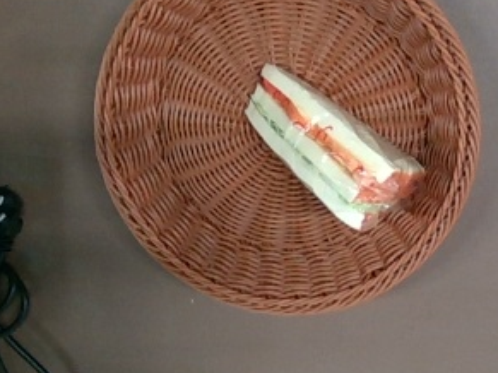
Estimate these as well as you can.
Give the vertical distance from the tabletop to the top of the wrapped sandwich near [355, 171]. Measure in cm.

12.0 centimetres

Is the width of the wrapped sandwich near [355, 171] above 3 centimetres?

Yep

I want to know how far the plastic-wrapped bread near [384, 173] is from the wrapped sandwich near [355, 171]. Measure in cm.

2.0 centimetres

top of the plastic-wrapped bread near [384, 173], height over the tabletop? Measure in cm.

11.9 centimetres

